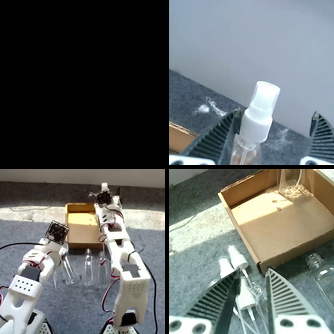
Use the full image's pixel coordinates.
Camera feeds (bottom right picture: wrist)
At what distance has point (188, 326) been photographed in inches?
2.87

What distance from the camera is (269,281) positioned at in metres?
0.118

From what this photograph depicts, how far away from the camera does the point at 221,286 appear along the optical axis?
0.111m

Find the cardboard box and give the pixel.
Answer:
(240,234)

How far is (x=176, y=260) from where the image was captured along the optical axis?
0.267m

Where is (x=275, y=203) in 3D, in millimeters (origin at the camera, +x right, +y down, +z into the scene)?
(42, -85, 280)

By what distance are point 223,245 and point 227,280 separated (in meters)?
0.148

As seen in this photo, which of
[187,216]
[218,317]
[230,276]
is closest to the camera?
[218,317]

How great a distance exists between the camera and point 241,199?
28.9 centimetres

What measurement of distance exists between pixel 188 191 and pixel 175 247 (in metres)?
0.139

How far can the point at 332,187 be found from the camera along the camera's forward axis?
0.226m

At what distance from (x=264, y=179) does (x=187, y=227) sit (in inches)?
6.63

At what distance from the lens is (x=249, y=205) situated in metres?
0.289

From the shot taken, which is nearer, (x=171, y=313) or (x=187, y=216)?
(x=171, y=313)

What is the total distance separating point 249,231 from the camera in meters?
0.264

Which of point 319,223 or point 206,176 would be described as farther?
point 206,176

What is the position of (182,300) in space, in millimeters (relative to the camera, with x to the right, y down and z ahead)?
(-104, 74, 233)

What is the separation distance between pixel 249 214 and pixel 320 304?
179mm
